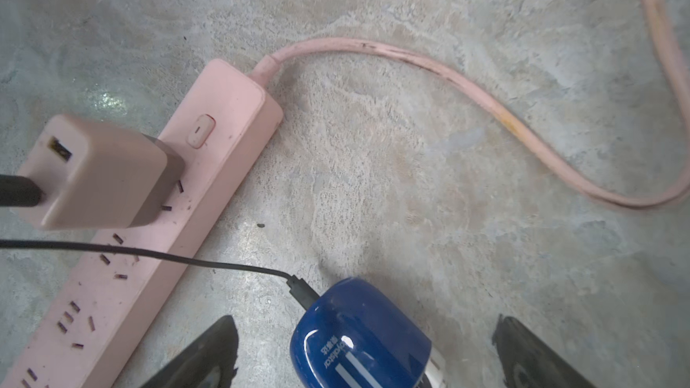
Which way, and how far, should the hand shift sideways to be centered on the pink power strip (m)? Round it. left by 0.14
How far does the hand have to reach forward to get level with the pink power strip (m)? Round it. 0.04
